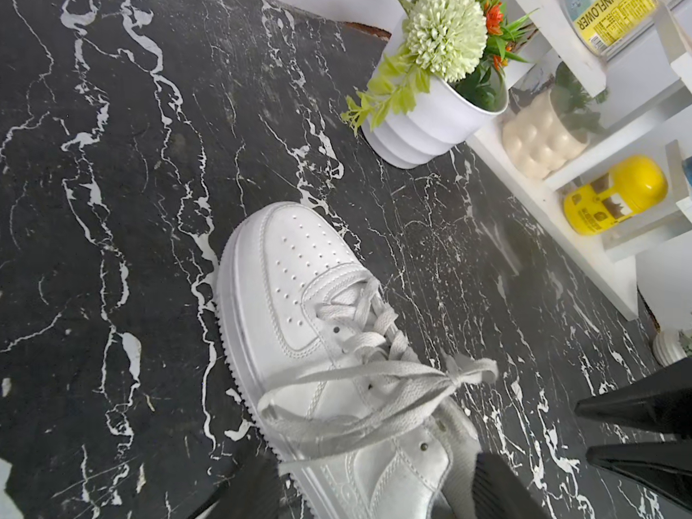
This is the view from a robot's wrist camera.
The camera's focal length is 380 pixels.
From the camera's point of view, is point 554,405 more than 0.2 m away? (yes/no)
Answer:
yes
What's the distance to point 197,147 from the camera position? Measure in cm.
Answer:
30.8 cm
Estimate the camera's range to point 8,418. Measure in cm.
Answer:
20.0 cm
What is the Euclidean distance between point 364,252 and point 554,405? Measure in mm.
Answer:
270 mm
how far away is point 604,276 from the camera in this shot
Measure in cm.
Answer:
55.6 cm
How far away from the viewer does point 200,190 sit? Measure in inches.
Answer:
11.6 in
